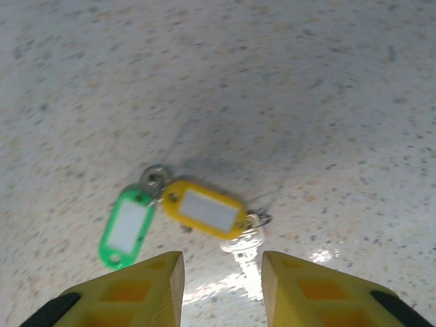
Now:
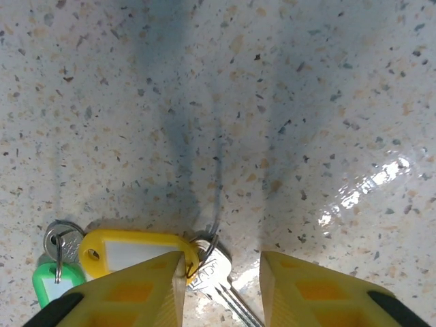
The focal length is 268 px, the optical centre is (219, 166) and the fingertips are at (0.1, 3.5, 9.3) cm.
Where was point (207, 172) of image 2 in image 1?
[277, 174]
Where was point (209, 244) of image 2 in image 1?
[255, 220]
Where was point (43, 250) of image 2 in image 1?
[137, 180]
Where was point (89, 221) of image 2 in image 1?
[182, 174]
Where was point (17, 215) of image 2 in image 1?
[131, 150]
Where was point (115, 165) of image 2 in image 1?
[223, 146]
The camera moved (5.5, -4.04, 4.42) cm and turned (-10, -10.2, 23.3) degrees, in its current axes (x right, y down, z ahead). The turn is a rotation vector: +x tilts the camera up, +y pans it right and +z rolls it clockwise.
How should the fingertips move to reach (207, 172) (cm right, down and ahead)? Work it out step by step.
Same point in image 1: (277, 174)
Lens distortion: small
Corrected for the turn = (277, 174) rotated by (10, 10.2, -23.3) degrees = (318, 92)
Shift in x = 318 − 207 = 111 px
Pixels from centre = 318 − 219 = 99 px
Depth = (focal length × move right − pixels from centre × move ahead) / shift = (268 × 5.5 − 99 × 4.42) / 111 = (1474 − 437.58) / 111 = 1036.42 / 111 = 9.3 cm
Right of the camera = (x − centre x) × depth / focal length = (207 − 219) × 9.3 / 268 = -0.4 cm
Down from the camera = (y − centre y) × depth / focal length = (172 − 166) × 9.3 / 268 = 0.2 cm
Offset = (right, down, depth) − fingertips = (-0.4, 0.2, 9.3) − (0.1, 3.5, 9.3) = (-0.5, -3.3, 0.0) cm
Would the fingertips close on that exact spot? no
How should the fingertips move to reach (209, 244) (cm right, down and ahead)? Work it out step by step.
Same point in image 1: (255, 220)
Lens distortion: small
Corrected for the turn = (255, 220) rotated by (10, 10.2, -23.3) degrees = (313, 146)
Shift in x = 313 − 209 = 104 px
Pixels from centre = 313 − 219 = 94 px
Depth = (focal length × move right − pixels from centre × move ahead) / shift = (268 × 5.5 − 94 × 4.42) / 104 = (1474 − 415.48) / 104 = 1058.52 / 104 = 10.2 cm
Right of the camera = (x − centre x) × depth / focal length = (209 − 219) × 10.2 / 268 = -0.4 cm
Down from the camera = (y − centre y) × depth / focal length = (244 − 166) × 10.2 / 268 = 3.0 cm
Offset = (right, down, depth) − fingertips = (-0.4, 3.0, 10.2) − (0.1, 3.5, 9.3) = (-0.5, -0.5, 0.9) cm
Would the fingertips close on that exact spot? maybe
